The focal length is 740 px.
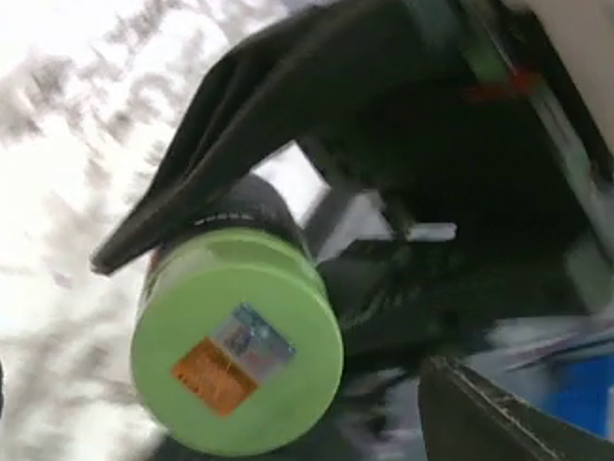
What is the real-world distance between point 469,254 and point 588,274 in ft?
0.113

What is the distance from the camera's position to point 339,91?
6.89 inches

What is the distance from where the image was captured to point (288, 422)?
173mm

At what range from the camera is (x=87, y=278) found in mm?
434

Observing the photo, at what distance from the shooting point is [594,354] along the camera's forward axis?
83.8cm

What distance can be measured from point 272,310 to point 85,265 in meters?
0.299

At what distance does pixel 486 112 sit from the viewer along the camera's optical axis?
0.180m

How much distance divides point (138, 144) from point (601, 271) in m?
0.377

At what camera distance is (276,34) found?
8.14 inches

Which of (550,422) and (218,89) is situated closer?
(550,422)

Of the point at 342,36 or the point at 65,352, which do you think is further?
the point at 65,352

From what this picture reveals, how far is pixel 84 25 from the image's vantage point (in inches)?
19.70

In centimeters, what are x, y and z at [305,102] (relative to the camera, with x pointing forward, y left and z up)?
(18.1, 0.1, 3.0)

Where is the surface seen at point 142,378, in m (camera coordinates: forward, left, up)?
(0.166, 0.038, -0.034)

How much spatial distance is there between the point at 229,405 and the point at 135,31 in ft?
1.403

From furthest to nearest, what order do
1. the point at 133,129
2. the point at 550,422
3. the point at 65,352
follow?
the point at 133,129
the point at 65,352
the point at 550,422

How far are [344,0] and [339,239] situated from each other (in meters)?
0.507

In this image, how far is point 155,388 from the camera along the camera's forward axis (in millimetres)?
167

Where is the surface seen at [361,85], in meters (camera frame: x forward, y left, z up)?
(0.172, -0.012, 0.032)

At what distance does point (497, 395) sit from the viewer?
0.119 m

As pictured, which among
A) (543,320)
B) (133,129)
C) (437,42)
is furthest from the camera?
(133,129)

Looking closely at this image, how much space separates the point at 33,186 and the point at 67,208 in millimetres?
25

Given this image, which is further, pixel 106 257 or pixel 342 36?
pixel 106 257
